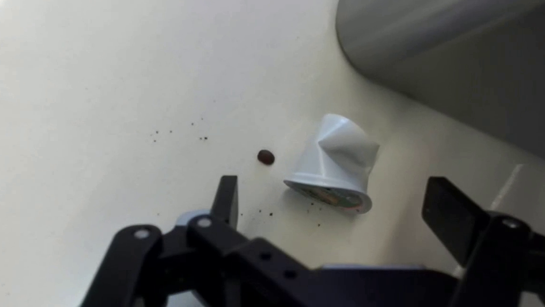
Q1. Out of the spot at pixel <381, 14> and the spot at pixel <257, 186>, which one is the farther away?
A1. spot at pixel <257, 186>

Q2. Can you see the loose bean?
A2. Yes

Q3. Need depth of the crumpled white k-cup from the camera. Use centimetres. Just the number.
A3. 18.5

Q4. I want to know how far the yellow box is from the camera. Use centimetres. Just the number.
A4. Not in view

